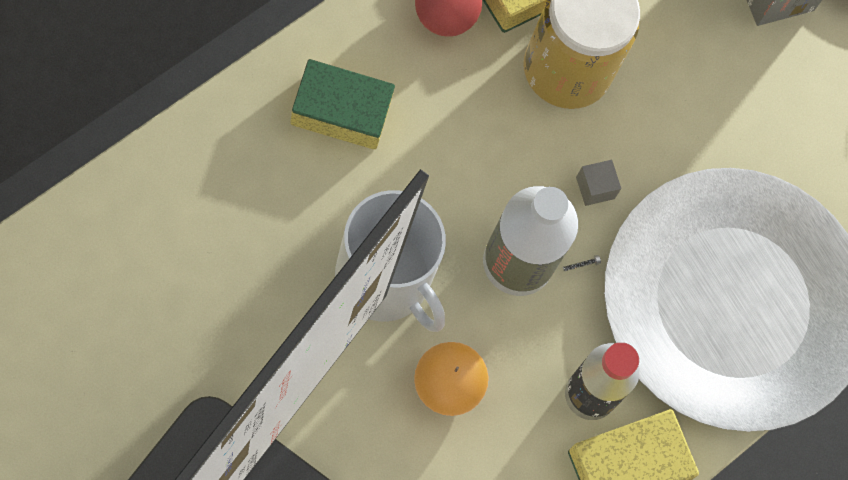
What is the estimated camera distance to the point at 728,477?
254.7 centimetres

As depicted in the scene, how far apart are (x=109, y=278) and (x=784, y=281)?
631 mm

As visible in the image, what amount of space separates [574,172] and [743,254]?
178mm

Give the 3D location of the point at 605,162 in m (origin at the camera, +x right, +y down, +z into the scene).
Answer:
(0.171, -0.073, 1.741)

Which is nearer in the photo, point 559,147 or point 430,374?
point 430,374

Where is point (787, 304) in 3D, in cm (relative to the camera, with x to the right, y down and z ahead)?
(34.3, 6.1, 174.6)

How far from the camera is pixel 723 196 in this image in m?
1.762

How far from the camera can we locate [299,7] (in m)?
2.688

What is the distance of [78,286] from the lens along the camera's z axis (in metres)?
1.675

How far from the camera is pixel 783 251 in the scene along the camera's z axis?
176.3cm

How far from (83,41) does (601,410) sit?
0.991 m

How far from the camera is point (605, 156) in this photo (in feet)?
5.825

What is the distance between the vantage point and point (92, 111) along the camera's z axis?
256.5cm

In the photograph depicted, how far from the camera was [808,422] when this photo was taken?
8.483ft

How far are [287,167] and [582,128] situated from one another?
0.942 feet
